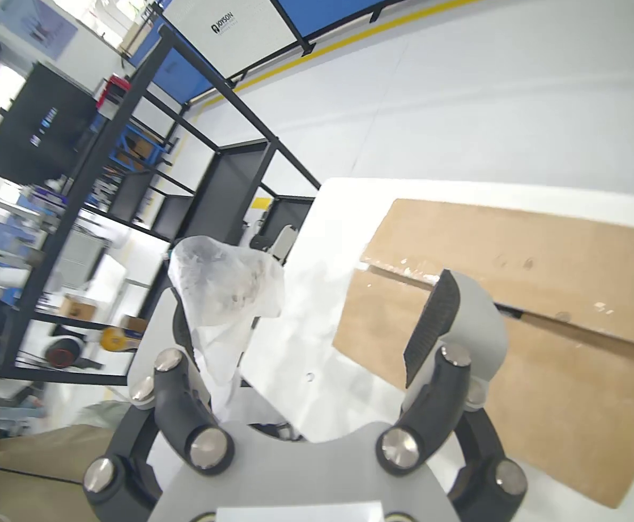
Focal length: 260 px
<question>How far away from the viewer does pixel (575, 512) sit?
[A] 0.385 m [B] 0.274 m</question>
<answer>[B]</answer>
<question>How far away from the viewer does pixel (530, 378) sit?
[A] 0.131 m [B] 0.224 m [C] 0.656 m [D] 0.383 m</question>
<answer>[B]</answer>
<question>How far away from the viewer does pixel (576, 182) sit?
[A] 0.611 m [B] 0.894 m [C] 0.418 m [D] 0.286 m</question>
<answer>[B]</answer>
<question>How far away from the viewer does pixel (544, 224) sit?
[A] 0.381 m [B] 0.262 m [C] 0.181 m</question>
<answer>[B]</answer>
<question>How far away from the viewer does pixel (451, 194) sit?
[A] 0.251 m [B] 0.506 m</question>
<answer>[B]</answer>
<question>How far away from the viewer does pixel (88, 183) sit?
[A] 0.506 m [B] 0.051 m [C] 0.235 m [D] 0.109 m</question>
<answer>[A]</answer>
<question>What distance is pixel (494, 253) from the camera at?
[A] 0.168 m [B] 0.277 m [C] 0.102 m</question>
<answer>[B]</answer>
